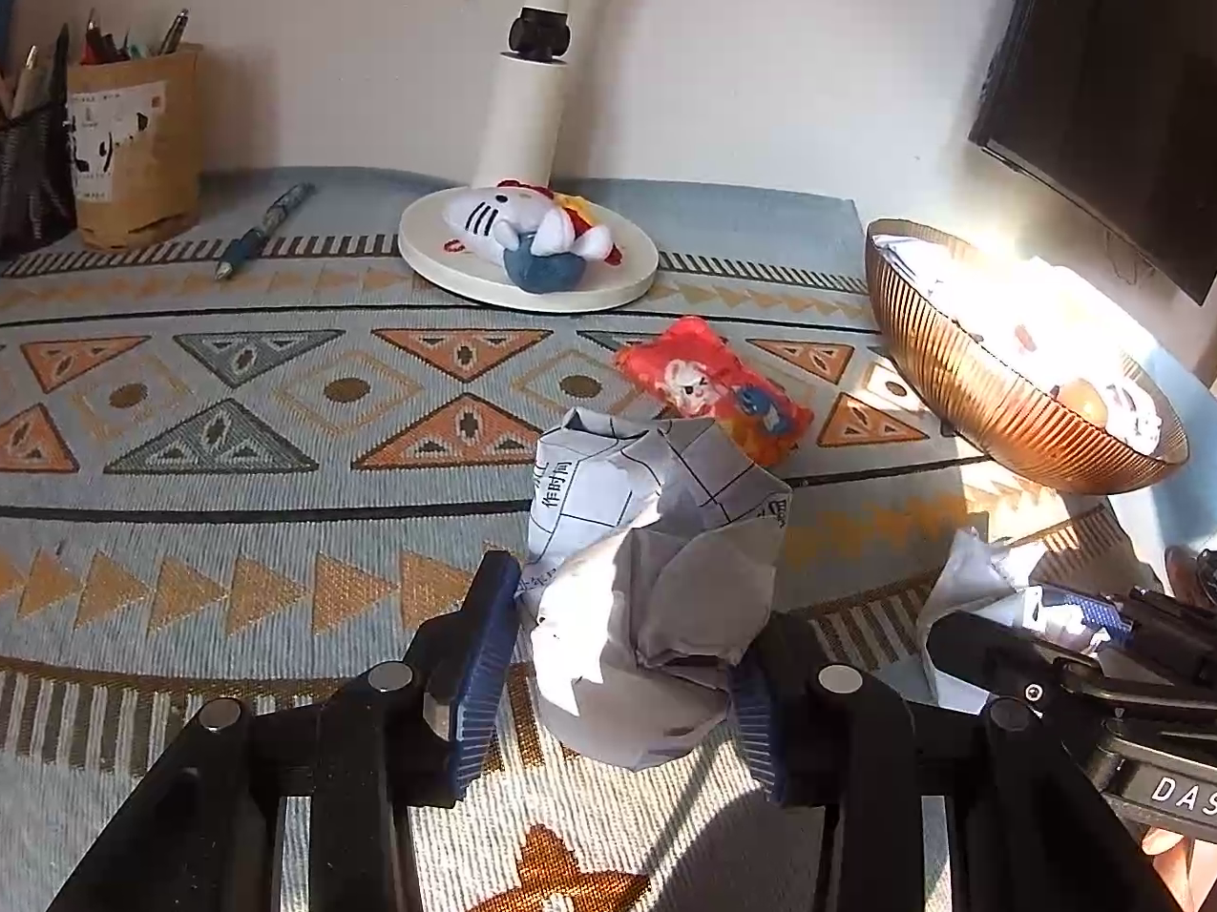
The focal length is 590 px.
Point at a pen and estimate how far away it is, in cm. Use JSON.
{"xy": [248, 245], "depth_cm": 27.8}
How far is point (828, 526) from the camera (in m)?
0.224
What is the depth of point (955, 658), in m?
0.141
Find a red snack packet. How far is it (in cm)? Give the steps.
Location: (689, 366)
Opposite edges: (654, 340), (795, 443)
Size in the image = √((795 - 654)² + (443 - 340)²) = 175 px
True size ≈ 7.8 cm
Depth = focal length × true size / size in the image = 590 × 7.8 / 175 = 26.3 cm
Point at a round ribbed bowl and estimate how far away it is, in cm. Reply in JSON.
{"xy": [986, 401], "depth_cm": 24.3}
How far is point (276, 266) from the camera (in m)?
0.281
